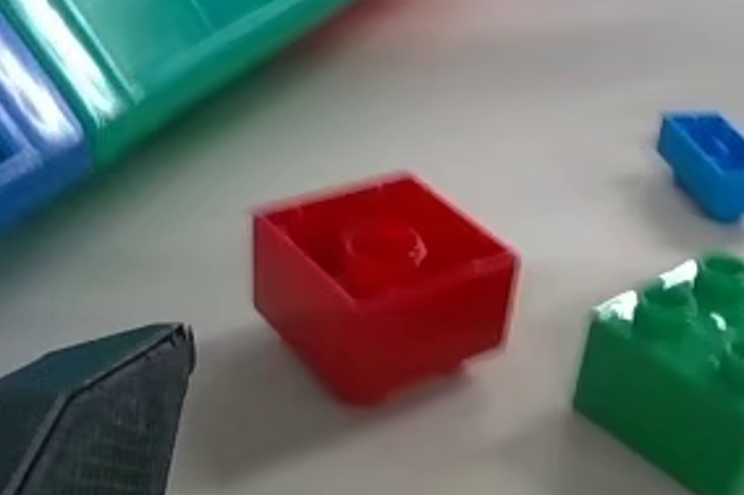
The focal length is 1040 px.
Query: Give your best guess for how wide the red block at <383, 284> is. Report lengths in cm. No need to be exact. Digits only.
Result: 4
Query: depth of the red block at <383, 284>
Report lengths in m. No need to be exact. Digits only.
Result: 0.16
